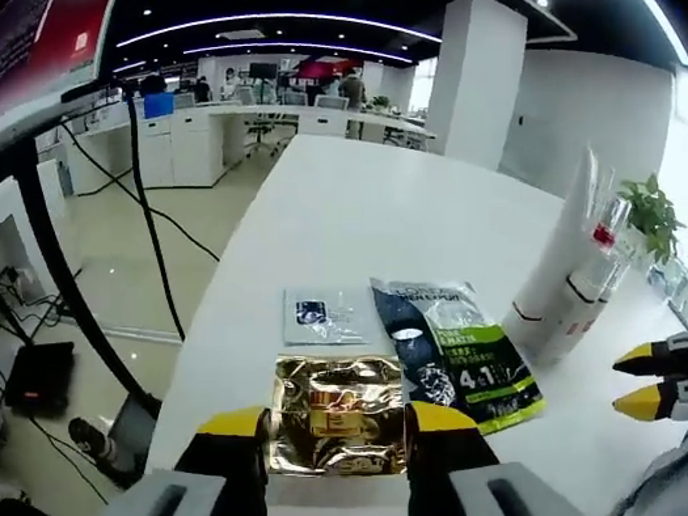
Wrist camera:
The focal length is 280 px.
> Please determine whether the spot at (433,428) is closer to the camera than the black-and-green sachet located at (458,356).
Yes
> I'd like the distance from the camera to the white table located at (399,198). (in cm) Digits only.
46.7
> Please report the distance between the lens and the crinkled gold sachet located at (337,411). (in cm) Digits only.
10.5
> is the small white sachet located at (323,317) closer than 30 cm to the camera
Yes
> Quick sanity check: the spot at (350,186) more than 80 cm out from the camera?
No
